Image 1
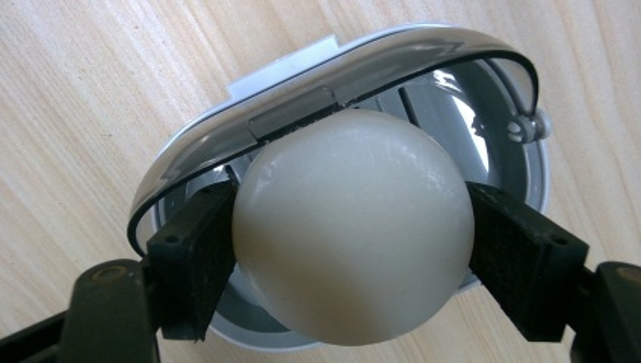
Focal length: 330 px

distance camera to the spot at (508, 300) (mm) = 76
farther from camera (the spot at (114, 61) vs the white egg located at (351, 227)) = spot at (114, 61)
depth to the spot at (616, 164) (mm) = 153
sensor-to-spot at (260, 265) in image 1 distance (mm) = 83
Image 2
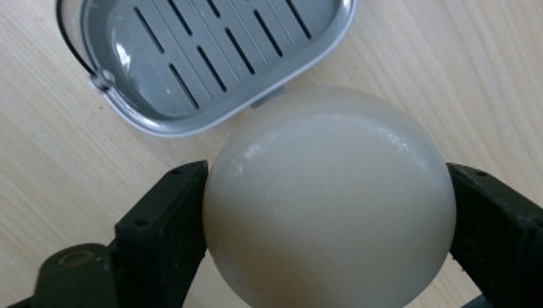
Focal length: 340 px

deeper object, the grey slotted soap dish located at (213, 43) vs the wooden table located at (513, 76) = wooden table
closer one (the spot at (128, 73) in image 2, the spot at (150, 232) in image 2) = spot at (150, 232) in image 2
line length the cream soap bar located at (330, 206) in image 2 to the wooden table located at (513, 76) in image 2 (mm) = 220
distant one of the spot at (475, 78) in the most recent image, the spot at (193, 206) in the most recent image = spot at (475, 78) in the most recent image
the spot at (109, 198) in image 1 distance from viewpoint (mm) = 151
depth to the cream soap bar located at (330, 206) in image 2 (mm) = 78
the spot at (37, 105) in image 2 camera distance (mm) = 209
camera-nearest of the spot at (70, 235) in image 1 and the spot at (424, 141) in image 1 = spot at (424, 141) in image 1
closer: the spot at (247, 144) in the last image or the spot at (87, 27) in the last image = spot at (247, 144) in the last image
